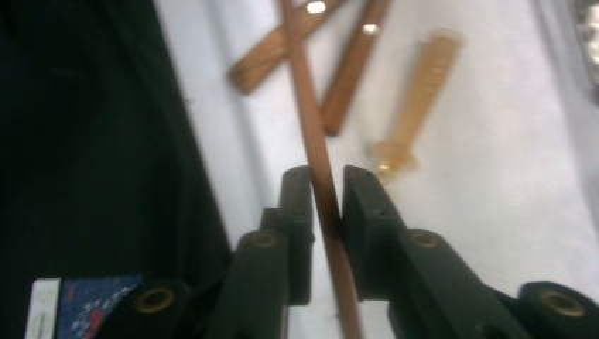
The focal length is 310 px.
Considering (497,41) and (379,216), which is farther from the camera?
(497,41)

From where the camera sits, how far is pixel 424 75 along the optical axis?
169 mm

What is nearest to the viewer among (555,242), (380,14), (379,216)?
(379,216)

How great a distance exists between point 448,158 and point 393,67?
64 millimetres

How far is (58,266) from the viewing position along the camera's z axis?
178 millimetres

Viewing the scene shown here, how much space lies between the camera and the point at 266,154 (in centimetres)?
17.3

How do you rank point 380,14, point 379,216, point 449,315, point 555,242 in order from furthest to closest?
point 555,242
point 380,14
point 379,216
point 449,315

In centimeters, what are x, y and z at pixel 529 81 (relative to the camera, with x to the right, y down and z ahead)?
(14.4, -5.5, 19.0)

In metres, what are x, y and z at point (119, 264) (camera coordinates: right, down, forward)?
(-0.107, 0.057, 0.182)

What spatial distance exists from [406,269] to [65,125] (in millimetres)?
203

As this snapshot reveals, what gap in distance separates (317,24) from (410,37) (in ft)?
0.193

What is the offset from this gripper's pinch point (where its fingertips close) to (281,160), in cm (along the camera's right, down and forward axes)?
(-1.9, -1.2, 6.2)

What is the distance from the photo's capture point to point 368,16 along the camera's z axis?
0.550ft

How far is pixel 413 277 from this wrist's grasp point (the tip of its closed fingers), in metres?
0.056

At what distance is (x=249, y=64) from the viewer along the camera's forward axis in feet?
0.531

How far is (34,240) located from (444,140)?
0.248 meters

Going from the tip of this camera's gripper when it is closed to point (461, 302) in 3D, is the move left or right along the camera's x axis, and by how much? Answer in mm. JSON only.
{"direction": "right", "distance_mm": 18}

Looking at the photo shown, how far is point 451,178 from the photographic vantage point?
7.28 inches

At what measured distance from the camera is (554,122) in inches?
7.55

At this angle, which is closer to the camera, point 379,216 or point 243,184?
point 379,216

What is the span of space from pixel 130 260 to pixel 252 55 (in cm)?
13.9

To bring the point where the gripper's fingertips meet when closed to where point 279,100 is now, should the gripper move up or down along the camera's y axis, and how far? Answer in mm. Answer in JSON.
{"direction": "up", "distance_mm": 45}

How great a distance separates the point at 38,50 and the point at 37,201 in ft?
0.288

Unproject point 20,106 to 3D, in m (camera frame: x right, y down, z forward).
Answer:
(-0.156, -0.035, 0.171)

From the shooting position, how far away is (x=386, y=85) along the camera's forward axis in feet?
0.595

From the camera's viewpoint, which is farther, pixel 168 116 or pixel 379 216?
pixel 168 116

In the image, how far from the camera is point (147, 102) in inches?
7.62
